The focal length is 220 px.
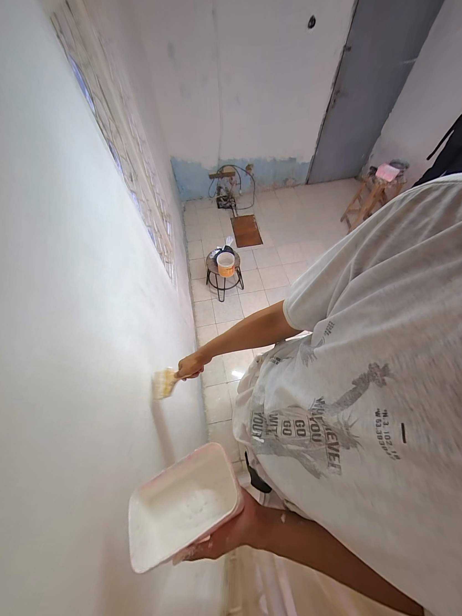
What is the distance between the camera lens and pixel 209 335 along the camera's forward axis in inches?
86.28

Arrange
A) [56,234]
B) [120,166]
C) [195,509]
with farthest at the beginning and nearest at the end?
[120,166] > [56,234] > [195,509]

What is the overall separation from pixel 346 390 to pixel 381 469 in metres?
0.072

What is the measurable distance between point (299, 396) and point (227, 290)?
2159mm

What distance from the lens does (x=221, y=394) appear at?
193.7cm

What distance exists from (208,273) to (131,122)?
128.0 cm

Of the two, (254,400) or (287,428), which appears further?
(254,400)

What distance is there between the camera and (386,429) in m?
0.189

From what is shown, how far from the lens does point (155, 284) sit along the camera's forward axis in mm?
1085

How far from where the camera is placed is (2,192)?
63.9 cm

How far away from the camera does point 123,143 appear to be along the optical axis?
1.085 m

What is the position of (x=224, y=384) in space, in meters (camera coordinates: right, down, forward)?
(-0.062, 0.704, 1.985)

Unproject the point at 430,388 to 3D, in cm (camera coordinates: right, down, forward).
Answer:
(15.0, 6.0, 16.3)

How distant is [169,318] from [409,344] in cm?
117.7

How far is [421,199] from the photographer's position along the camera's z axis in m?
0.199

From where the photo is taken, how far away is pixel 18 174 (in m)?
0.645

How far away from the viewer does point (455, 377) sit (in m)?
0.149

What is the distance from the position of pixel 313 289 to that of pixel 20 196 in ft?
2.943

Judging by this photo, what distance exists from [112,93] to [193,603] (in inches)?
72.59

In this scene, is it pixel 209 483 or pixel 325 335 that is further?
pixel 209 483

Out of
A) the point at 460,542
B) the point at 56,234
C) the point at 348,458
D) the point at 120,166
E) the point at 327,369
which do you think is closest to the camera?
the point at 460,542

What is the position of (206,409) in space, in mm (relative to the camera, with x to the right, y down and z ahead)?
(-214, 873, 1869)

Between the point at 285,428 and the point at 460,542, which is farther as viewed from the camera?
the point at 285,428
